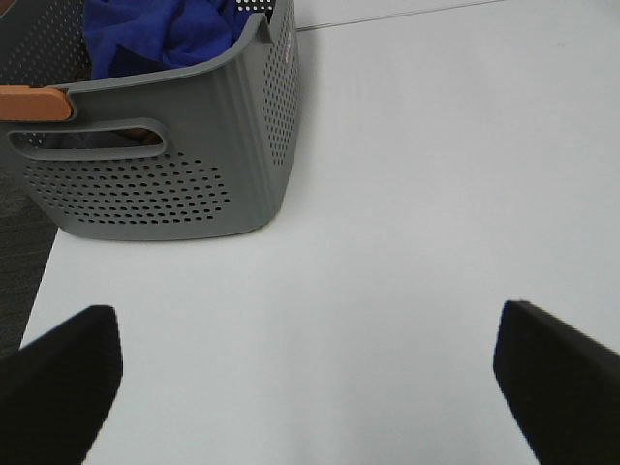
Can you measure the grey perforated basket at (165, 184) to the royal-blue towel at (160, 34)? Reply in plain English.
The segment joining the grey perforated basket at (165, 184) and the royal-blue towel at (160, 34) has a length of 21.2 cm.

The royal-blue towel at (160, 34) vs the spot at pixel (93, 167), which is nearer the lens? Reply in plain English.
Of the royal-blue towel at (160, 34) and the spot at pixel (93, 167), the one in front from the camera's view is the spot at pixel (93, 167).

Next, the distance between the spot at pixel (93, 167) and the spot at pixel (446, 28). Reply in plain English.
The real-world distance between the spot at pixel (93, 167) and the spot at pixel (446, 28) is approximately 50.1 cm.

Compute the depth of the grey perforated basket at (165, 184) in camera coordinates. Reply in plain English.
The camera sees the grey perforated basket at (165, 184) at a depth of 39.7 cm.

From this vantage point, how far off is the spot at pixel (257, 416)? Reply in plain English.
The camera is separated from the spot at pixel (257, 416) by 35.4 cm.

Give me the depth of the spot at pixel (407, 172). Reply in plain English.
The depth of the spot at pixel (407, 172) is 49.3 cm.

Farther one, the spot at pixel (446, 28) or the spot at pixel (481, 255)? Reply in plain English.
Between the spot at pixel (481, 255) and the spot at pixel (446, 28), the one that lies farther from the camera is the spot at pixel (446, 28).

